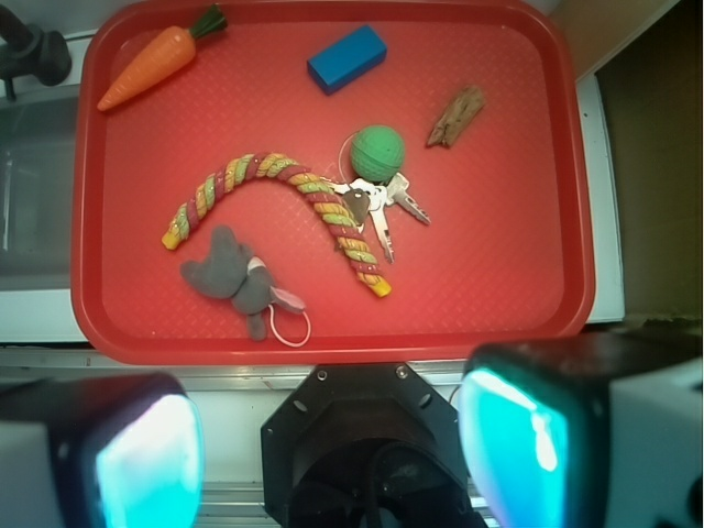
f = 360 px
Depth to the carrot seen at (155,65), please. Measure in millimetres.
276 millimetres.
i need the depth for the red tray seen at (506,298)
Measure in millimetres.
284 millimetres.
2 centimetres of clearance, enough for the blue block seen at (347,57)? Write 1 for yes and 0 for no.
0
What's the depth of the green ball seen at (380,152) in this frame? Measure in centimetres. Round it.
26 centimetres.
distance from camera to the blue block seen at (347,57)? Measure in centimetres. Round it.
28 centimetres.
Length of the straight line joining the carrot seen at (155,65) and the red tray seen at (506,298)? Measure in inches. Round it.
13 inches.
